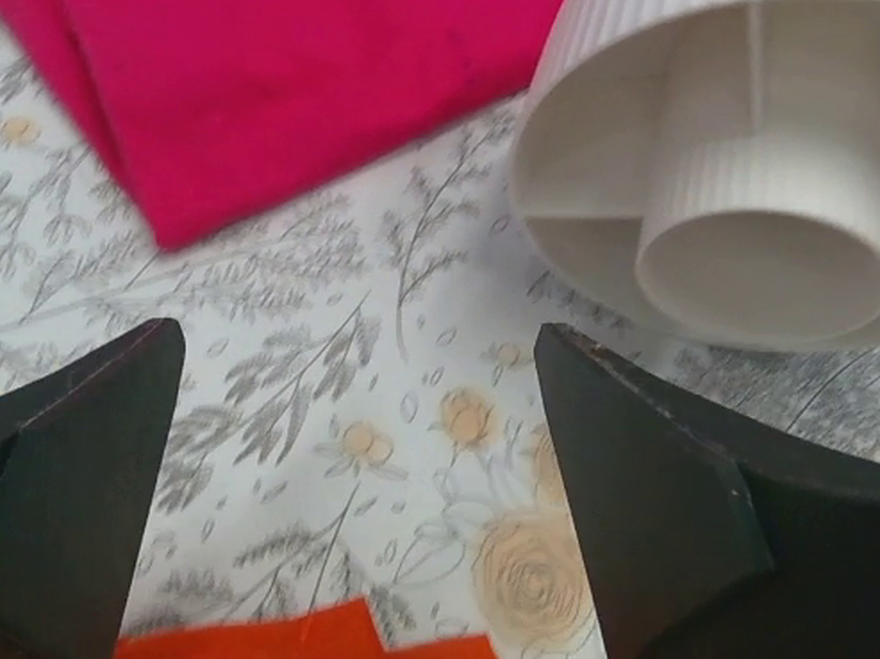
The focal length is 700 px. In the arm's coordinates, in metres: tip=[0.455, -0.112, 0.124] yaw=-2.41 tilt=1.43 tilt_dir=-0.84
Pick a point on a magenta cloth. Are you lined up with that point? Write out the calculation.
Magenta cloth: at (257, 11)
Where the gripper would land if lowered vertically: (353, 464)
Error right in the image ≈ -0.046 m
Error up in the image ≈ 0.193 m
Image right, in the arm's axes = (cos(yaw), sin(yaw)) = (cos(-2.41), sin(-2.41)) = (-0.744, -0.668)
Image up, in the arm's axes = (-sin(yaw), cos(yaw)) = (0.668, -0.744)
Move = error right × image right + error up × image up = -0.046 × (-0.744, -0.668) + 0.193 × (0.668, -0.744) = (0.163, -0.113) m
Goal = tip + move = (0.455, -0.112) + (0.163, -0.113) = (0.618, -0.225) m
Length of the move = √(0.163² + (-0.113)²) = 0.198 m
Lined up (within 0.02 m)? 0.198 ≥ 0.02, so no
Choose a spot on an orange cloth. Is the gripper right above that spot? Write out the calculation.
Orange cloth: at (336, 638)
Where the gripper would land if lowered vertically: (353, 464)
Error right in the image ≈ -0.004 m
Error up in the image ≈ -0.053 m
Image right, in the arm's axes = (cos(yaw), sin(yaw)) = (cos(-2.41), sin(-2.41)) = (-0.744, -0.668)
Image up, in the arm's axes = (-sin(yaw), cos(yaw)) = (0.668, -0.744)
Move = error right × image right + error up × image up = -0.004 × (-0.744, -0.668) + (-0.053) × (0.668, -0.744) = (-0.032, 0.042) m
Goal = tip + move = (0.455, -0.112) + (-0.032, 0.042) = (0.423, -0.070) m
Length of the move = √((-0.032)² + 0.042²) = 0.053 m
Lined up (within 0.02 m)? 0.053 ≥ 0.02, so no
